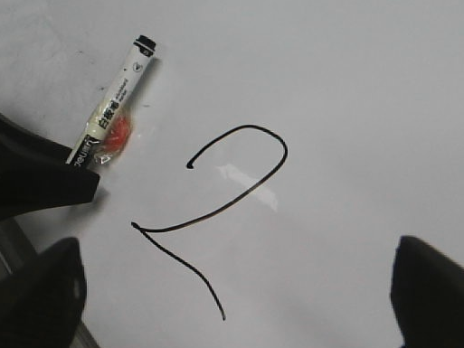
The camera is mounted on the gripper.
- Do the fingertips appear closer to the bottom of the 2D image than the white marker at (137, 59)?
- yes
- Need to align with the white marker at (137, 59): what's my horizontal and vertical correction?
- left 7.4 cm, up 2.0 cm
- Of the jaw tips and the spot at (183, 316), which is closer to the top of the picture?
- the jaw tips
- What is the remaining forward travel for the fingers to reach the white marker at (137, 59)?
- 22.1 cm
